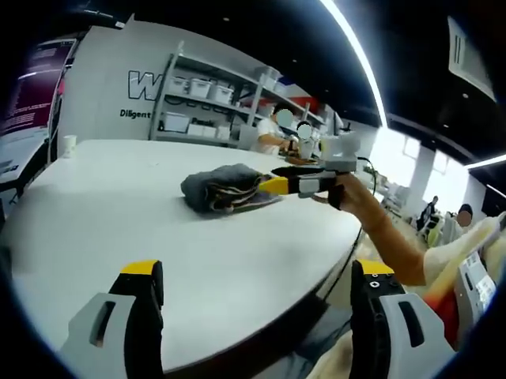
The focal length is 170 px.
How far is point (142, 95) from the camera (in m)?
1.833
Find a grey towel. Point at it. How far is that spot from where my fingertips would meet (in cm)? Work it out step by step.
Where the fingertips would meet: pixel (252, 253), depth ≈ 12.4 cm
Grey towel: pixel (227, 189), depth ≈ 34.3 cm
Forward = object depth - fingertip depth = 34.3 - 12.4 = 21.9 cm
Right of the fingertips ≈ -5.7 cm
Down from the fingertips ≈ -5.1 cm
Total distance = √(forward² + right² + down²) = √(21.9² + (-5.7)² + (-5.1)²) = 23.2 cm
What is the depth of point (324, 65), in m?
2.622
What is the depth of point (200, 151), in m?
0.952
